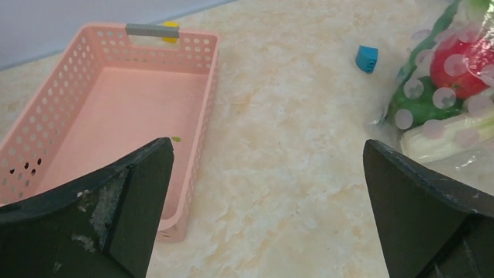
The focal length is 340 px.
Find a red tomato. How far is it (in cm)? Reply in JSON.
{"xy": [461, 58], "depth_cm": 38.4}
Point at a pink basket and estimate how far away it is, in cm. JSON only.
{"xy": [123, 95], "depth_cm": 51.9}
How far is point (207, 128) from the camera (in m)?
0.487
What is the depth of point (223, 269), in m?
0.365
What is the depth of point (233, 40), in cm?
61.9
